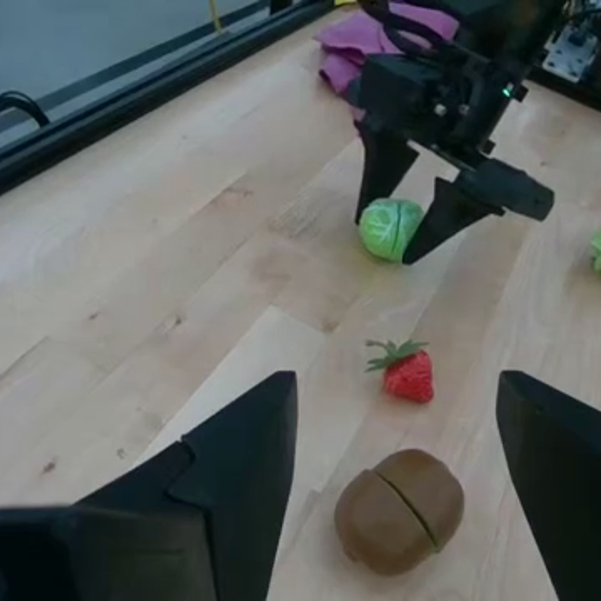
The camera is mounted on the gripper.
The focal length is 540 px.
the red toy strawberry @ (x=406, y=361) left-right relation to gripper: right
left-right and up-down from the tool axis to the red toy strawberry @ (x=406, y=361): 2.2 cm to the right, 9.4 cm down
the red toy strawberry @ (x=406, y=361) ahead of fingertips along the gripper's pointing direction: 21.2 cm
